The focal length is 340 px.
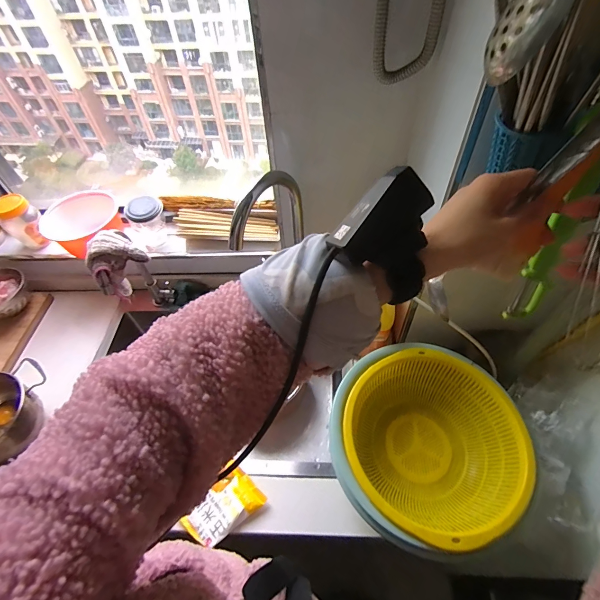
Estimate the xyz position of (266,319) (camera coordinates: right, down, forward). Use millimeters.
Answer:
(-23, 13, 233)

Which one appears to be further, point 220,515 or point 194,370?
point 220,515

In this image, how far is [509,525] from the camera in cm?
45.8

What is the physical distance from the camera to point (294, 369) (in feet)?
0.790

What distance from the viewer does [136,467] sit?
0.636 feet

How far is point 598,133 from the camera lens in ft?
0.761

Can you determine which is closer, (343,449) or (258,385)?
(258,385)

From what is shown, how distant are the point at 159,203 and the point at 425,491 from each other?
2.592ft

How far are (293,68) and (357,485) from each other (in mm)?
638

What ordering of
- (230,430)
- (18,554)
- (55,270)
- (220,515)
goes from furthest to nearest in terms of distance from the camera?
(55,270) > (220,515) > (230,430) > (18,554)

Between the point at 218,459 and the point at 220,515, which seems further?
the point at 220,515

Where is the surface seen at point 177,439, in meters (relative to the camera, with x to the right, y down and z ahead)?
(-0.079, 0.090, 0.221)

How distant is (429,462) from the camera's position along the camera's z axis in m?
0.589

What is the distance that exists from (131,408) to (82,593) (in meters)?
0.087

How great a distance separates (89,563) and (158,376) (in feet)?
0.317

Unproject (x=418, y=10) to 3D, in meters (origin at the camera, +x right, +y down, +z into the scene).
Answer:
(0.154, -0.376, 0.446)

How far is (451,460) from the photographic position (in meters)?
0.589

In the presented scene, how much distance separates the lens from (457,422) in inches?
23.91

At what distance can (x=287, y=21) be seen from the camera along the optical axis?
47.7 centimetres

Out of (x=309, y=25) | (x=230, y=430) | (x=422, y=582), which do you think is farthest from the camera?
(x=422, y=582)

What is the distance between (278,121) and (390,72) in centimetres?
19.6

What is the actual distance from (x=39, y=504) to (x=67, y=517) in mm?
16

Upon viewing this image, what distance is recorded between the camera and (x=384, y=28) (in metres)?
0.446
